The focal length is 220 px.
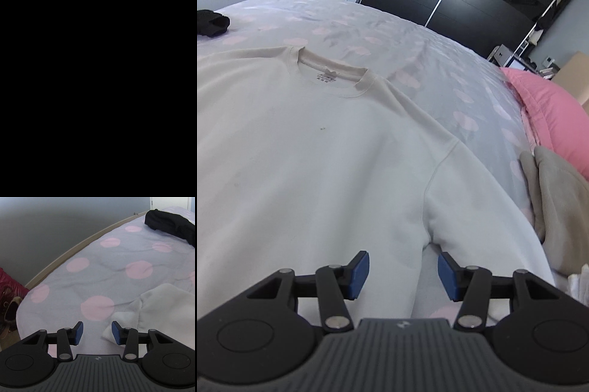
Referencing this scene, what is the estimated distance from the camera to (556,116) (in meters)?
0.58

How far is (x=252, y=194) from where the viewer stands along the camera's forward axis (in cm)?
20.6

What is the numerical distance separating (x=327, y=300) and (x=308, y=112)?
311 millimetres

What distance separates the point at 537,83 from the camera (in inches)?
28.45

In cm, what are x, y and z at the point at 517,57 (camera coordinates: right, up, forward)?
(86.3, 99.7, 119.2)

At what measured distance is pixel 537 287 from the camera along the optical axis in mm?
69

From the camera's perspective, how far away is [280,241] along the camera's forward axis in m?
0.19

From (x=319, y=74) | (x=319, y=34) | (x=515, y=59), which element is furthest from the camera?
(x=515, y=59)

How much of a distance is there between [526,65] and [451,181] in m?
1.50

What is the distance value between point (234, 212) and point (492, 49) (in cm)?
239.0

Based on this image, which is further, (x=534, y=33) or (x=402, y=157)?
(x=534, y=33)

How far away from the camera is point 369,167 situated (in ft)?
0.97

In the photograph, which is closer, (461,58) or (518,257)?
(518,257)

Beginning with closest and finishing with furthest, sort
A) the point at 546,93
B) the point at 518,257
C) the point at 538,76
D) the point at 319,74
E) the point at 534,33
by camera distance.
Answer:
the point at 518,257 → the point at 319,74 → the point at 546,93 → the point at 538,76 → the point at 534,33

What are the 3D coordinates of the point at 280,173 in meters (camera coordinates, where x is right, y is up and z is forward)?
(-0.131, 0.027, 0.236)

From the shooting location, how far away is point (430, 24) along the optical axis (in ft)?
5.49

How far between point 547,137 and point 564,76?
0.95m

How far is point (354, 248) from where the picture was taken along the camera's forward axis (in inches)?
8.86

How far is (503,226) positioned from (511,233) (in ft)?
0.06

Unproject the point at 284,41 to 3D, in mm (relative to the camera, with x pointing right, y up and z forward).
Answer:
(-282, 393, 423)

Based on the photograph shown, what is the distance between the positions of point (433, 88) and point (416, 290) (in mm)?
484

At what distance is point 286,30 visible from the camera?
46.9 cm

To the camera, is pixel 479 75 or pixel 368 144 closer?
pixel 368 144
